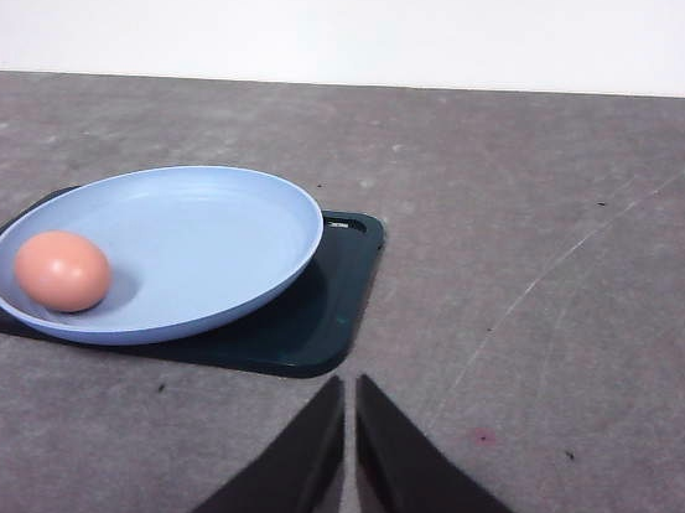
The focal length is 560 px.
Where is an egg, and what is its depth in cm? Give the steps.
Location: (62, 270)
Endpoints: (22, 245), (102, 298)
Apparent size = sqrt((102 - 22)^2 + (298 - 245)^2) = 96 px
Actual size: about 5.2 cm
Depth = focal length * actual size / apparent size = 560 * 5.2 / 96 = 30.3 cm
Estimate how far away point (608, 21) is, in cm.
62.8
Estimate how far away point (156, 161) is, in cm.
52.2
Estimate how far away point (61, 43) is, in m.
0.753
